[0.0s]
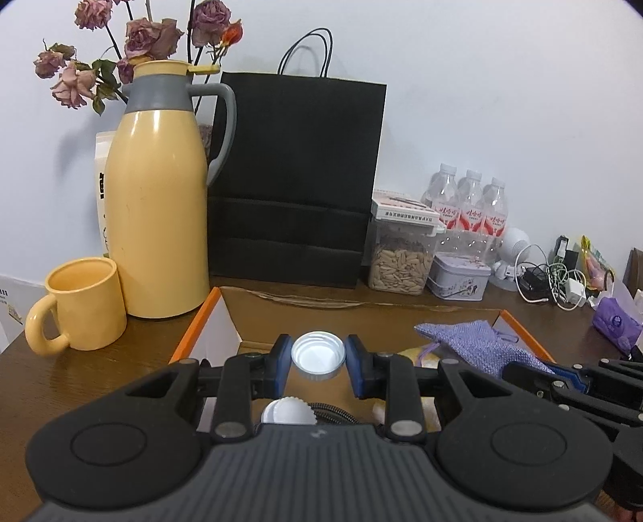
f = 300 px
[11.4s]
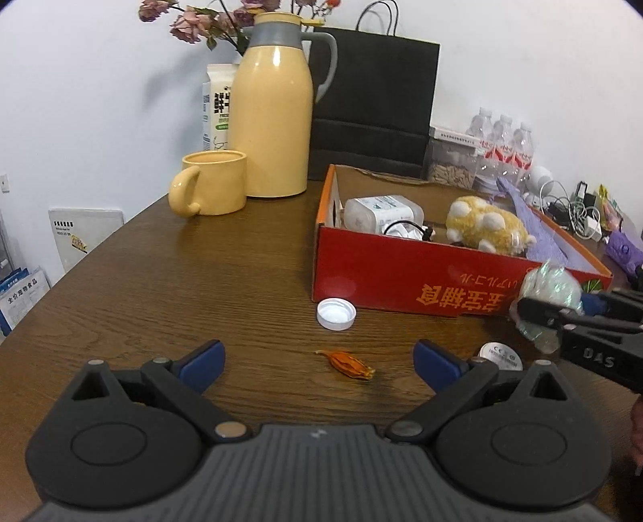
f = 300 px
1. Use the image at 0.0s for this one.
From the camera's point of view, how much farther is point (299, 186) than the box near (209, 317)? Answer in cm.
approx. 18.7 cm
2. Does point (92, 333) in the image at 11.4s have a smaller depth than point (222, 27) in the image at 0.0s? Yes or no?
yes
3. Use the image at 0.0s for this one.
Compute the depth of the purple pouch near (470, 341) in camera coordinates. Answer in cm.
approx. 19.0 cm
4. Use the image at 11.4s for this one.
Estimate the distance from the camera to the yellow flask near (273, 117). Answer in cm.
approx. 40.4 cm
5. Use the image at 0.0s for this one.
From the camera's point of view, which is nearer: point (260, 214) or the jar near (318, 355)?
the jar near (318, 355)
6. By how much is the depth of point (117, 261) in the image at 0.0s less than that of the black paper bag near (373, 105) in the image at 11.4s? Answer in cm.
21.6 cm
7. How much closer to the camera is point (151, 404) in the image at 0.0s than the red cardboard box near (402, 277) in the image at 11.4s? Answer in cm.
16.5 cm
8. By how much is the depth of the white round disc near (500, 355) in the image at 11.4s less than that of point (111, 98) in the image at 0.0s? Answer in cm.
12.2 cm
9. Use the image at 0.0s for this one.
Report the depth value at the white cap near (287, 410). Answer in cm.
approx. 19.1 cm
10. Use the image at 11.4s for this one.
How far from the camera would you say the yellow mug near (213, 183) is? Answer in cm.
approx. 37.1 cm
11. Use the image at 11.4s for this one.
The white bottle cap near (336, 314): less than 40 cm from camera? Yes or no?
yes
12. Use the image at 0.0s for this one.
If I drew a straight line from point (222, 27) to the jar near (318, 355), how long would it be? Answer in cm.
approx. 39.6 cm
